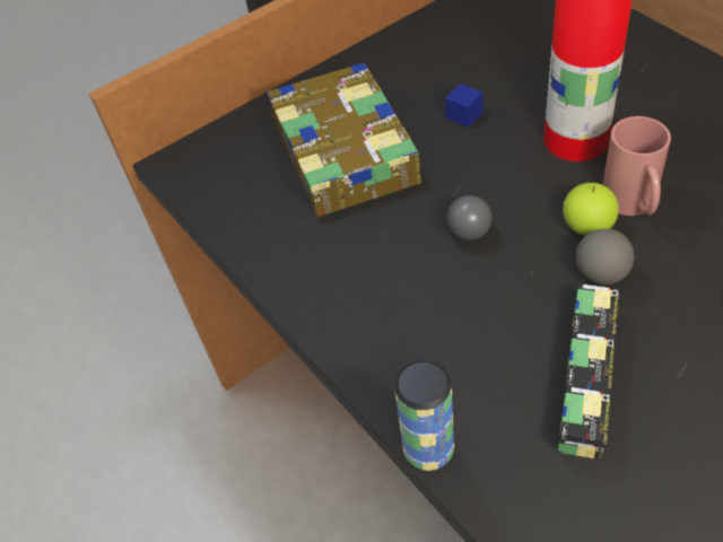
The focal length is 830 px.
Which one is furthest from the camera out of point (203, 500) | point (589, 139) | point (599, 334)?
point (203, 500)

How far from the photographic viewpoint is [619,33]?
0.97 metres

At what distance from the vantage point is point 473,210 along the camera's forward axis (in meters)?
1.01

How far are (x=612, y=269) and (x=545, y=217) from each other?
0.15 metres

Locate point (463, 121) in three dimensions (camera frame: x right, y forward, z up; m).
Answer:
(0.146, 1.178, 0.213)

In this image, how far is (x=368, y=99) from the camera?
1.16 meters

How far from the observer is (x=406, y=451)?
2.790 feet

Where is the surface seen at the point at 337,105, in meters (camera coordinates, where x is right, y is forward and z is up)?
(-0.033, 1.155, 0.229)

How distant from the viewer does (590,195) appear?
0.99m

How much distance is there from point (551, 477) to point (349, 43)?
78.0 cm

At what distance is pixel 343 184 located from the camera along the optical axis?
107.5 cm

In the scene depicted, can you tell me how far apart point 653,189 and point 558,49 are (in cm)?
20.7

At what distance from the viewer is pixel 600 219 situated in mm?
990

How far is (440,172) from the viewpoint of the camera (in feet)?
3.71

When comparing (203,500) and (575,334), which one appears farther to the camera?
(203,500)

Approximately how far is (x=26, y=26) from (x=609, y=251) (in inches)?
87.35

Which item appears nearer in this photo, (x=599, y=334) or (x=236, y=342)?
(x=599, y=334)
